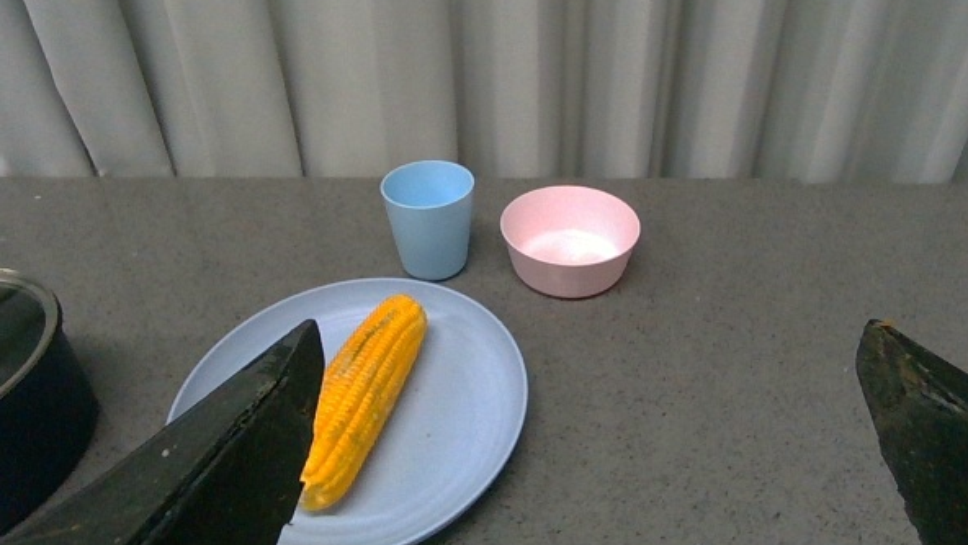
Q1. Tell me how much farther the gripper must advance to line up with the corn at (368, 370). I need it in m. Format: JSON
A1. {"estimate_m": 0.221}

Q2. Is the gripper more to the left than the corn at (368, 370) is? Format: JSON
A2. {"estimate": false}

